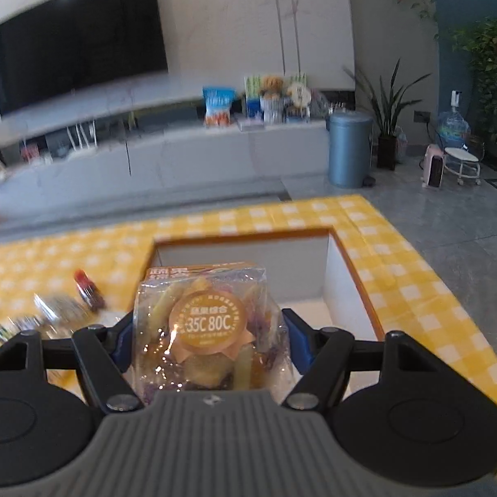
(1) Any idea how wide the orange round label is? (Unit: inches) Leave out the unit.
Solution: 1.1
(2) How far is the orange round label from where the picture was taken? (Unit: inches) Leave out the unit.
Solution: 4.4
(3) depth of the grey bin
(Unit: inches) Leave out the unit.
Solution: 57.6
